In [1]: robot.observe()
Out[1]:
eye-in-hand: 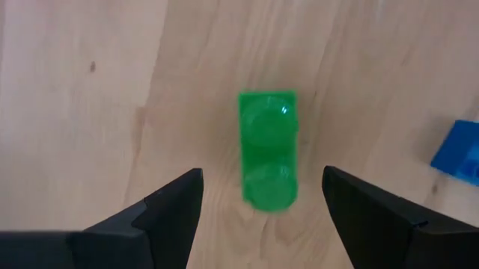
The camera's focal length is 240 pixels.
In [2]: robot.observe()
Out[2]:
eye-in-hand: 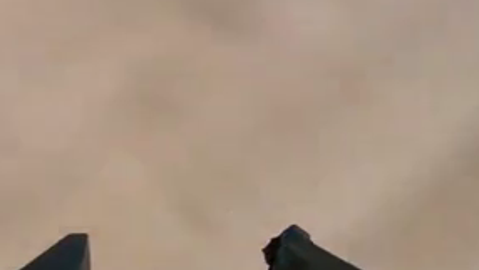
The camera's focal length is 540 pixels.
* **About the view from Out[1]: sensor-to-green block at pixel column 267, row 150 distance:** 12.4 centimetres
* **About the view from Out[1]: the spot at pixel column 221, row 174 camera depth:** 16.0 centimetres
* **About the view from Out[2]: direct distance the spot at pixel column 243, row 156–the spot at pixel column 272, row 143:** 1.6 centimetres
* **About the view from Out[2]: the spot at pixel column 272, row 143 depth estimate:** 27.4 centimetres
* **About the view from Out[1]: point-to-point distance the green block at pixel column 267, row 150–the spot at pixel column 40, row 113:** 14.8 centimetres
